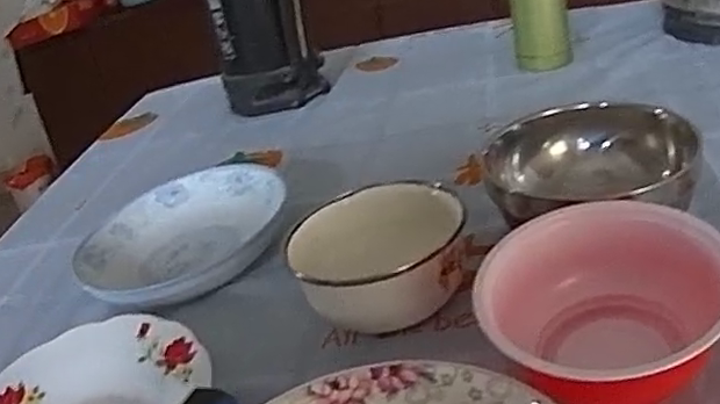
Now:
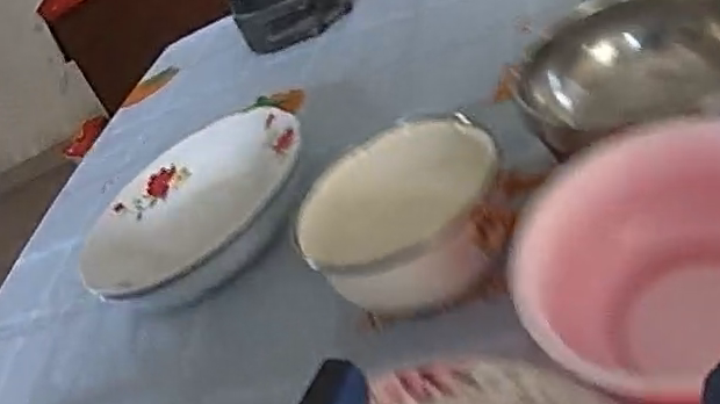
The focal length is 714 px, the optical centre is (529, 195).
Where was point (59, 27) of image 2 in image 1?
[25, 57]
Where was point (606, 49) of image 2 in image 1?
[560, 146]
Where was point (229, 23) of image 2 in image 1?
[213, 83]
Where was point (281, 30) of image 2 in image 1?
[265, 97]
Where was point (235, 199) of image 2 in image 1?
[218, 229]
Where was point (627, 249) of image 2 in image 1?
[562, 295]
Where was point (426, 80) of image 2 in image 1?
[396, 159]
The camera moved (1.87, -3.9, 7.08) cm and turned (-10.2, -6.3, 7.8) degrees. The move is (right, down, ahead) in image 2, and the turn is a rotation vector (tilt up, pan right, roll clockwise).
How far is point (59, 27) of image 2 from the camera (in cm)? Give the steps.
In image 1: (25, 57)
Lens distortion: too large to triangulate
Depth ≈ 237.7 cm
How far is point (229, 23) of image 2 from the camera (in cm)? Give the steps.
In image 1: (213, 83)
Lens distortion: too large to triangulate
Depth ≈ 84.9 cm
